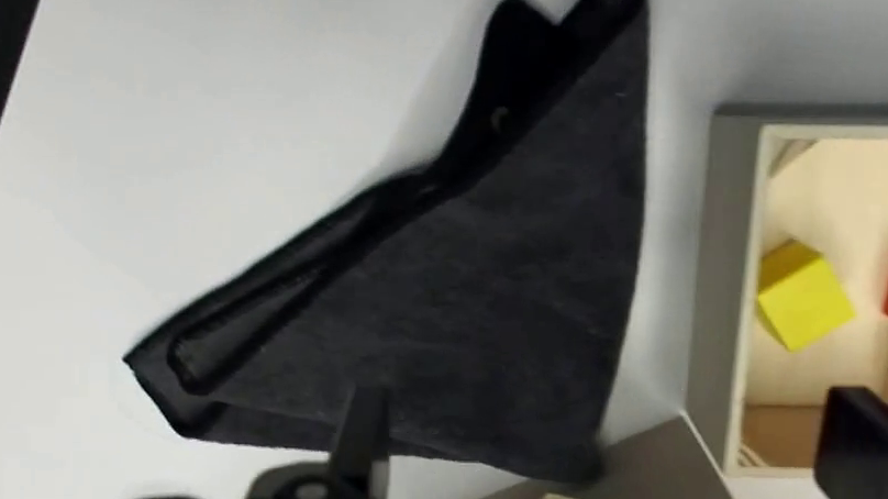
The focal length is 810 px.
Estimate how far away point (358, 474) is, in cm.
12.5
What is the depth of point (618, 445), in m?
0.368
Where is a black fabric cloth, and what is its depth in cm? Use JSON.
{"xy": [464, 311], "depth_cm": 33.3}
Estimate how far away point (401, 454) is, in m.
0.367
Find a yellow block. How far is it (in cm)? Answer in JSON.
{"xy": [806, 306], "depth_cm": 31.7}
